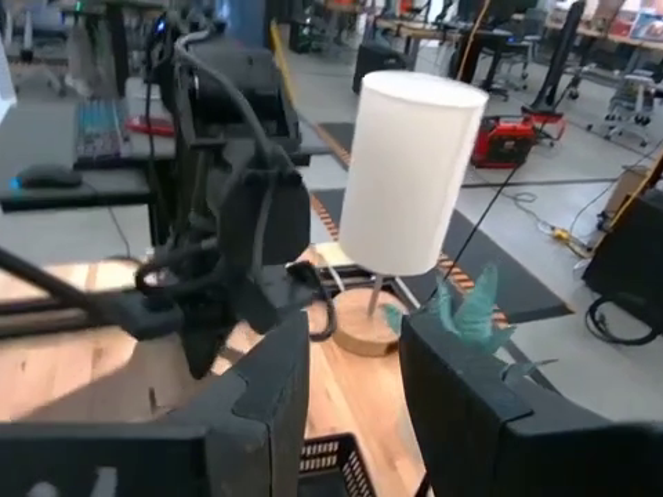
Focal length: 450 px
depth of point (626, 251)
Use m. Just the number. 2.320
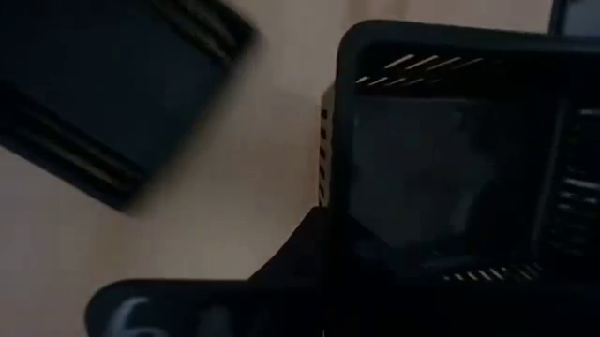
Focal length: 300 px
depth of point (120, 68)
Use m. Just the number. 0.176
